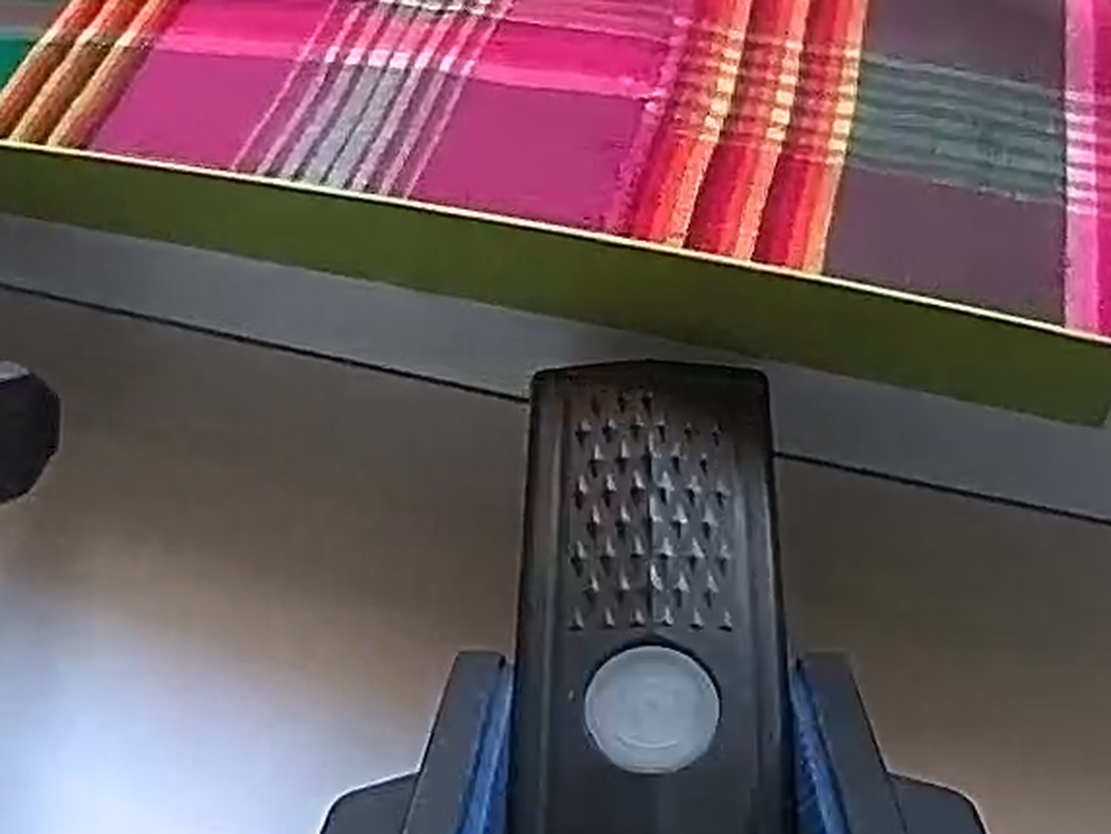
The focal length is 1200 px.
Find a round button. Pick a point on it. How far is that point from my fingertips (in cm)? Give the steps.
Where the fingertips would meet: pixel (647, 717), depth ≈ 12.9 cm
Round button: pixel (650, 712), depth ≈ 11.1 cm
Ahead = object depth - fingertip depth = 11.1 - 12.9 = -1.8 cm
Right of the fingertips ≈ 0.0 cm
Down from the fingertips ≈ -0.6 cm
Total distance = √(ahead² + right² + down²) = √((-1.8)² + 0.0² + (-0.6)²) = 1.9 cm
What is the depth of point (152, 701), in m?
0.136
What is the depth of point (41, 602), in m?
0.144
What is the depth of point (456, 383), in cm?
15.6
